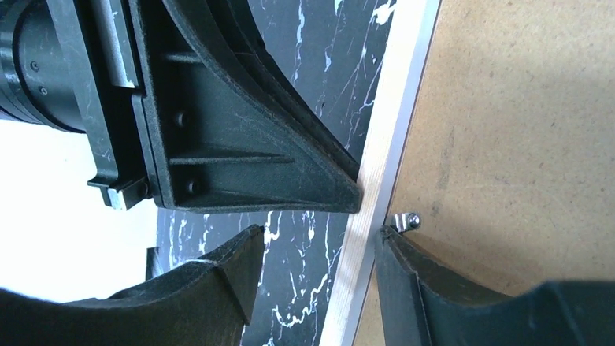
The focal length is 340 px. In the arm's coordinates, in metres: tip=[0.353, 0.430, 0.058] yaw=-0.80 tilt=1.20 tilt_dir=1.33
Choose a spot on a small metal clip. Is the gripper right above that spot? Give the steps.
Small metal clip: at (407, 221)
Where the gripper would land: (349, 231)
Gap right in the picture ≈ 0.029 m
Gap up in the picture ≈ 0.005 m
Picture right, in the arm's axes = (cos(yaw), sin(yaw)) = (cos(-0.80), sin(-0.80)) = (0.697, -0.717)
Picture up, in the arm's axes = (-sin(yaw), cos(yaw)) = (0.717, 0.697)
Move = gap right * picture right + gap up * picture up = 0.029 * (0.697, -0.717) + 0.005 * (0.717, 0.697) = (0.024, -0.017) m
Target = tip + move = (0.353, 0.430) + (0.024, -0.017) = (0.377, 0.413) m
Distance to move = sqrt(0.024^2 + (-0.017)^2) = 0.029 m
Lined up (within 0.02 m)? 0.029 >= 0.02, so no
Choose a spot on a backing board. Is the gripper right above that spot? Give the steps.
Backing board: at (552, 117)
Where the gripper would land: (349, 231)
Gap right in the picture ≈ 0.085 m
Gap up in the picture ≈ 0.037 m
Picture right, in the arm's axes = (cos(yaw), sin(yaw)) = (cos(-0.80), sin(-0.80)) = (0.697, -0.717)
Picture up, in the arm's axes = (-sin(yaw), cos(yaw)) = (0.717, 0.697)
Move = gap right * picture right + gap up * picture up = 0.085 * (0.697, -0.717) + 0.037 * (0.717, 0.697) = (0.086, -0.035) m
Target = tip + move = (0.353, 0.430) + (0.086, -0.035) = (0.439, 0.395) m
Distance to move = sqrt(0.086^2 + (-0.035)^2) = 0.093 m
Lined up (within 0.02 m)? 0.093 >= 0.02, so no
